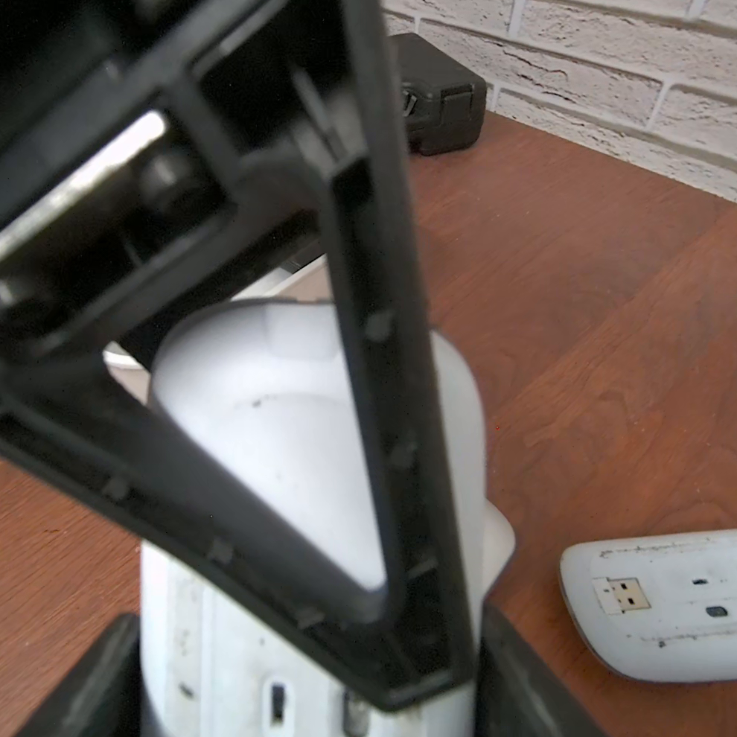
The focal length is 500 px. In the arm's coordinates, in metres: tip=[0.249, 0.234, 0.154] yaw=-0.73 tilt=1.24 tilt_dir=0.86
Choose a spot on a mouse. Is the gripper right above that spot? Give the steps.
Mouse: at (275, 456)
Spot straight below the gripper: (311, 640)
Gap right in the image ≈ -0.002 m
Gap up in the image ≈ 0.007 m
Image right, in the arm's axes = (cos(yaw), sin(yaw)) = (cos(-0.73), sin(-0.73)) = (0.745, -0.667)
Image up, in the arm's axes = (-sin(yaw), cos(yaw)) = (0.667, 0.745)
Move = gap right × image right + gap up × image up = -0.002 × (0.745, -0.667) + 0.007 × (0.667, 0.745) = (0.003, 0.007) m
New position = tip + move = (0.249, 0.234) + (0.003, 0.007) = (0.252, 0.241) m
Length of the move = √(0.003² + 0.007²) = 0.008 m
Lined up (within 0.02 m)? 0.008 < 0.02, so yes
